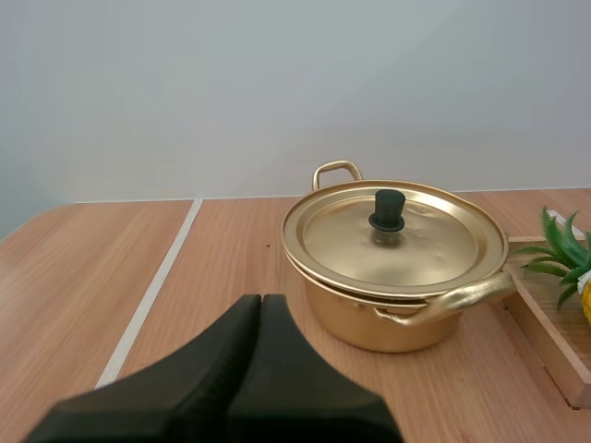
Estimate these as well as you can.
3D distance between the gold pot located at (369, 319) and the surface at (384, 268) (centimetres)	3.7
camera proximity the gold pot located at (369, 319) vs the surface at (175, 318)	gold pot located at (369, 319)
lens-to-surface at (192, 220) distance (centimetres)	45.3
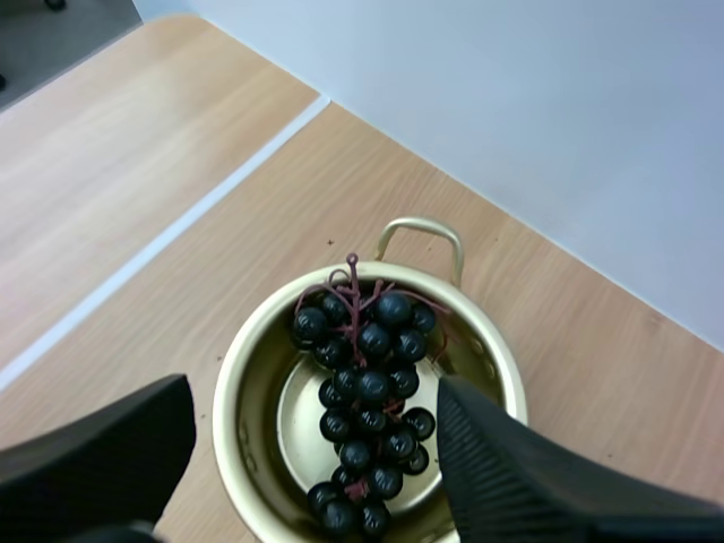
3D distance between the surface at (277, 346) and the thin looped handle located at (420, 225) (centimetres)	11.4
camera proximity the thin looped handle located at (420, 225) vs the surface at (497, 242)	thin looped handle located at (420, 225)
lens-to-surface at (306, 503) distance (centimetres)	24.7
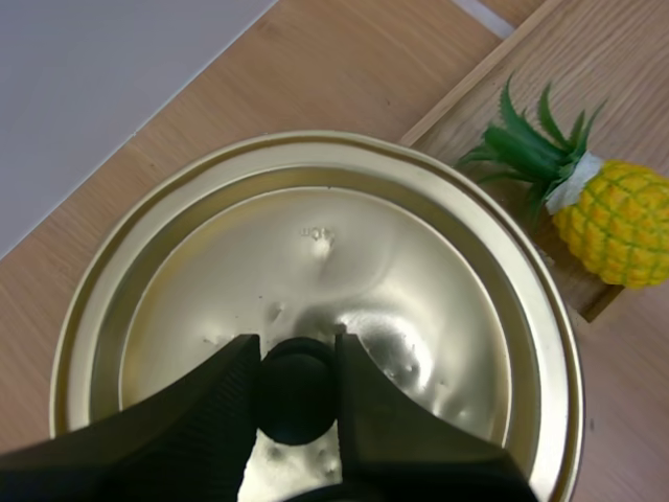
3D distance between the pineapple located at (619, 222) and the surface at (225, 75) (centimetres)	26.6
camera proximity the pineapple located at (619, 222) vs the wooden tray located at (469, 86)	pineapple
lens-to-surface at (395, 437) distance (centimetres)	6.3
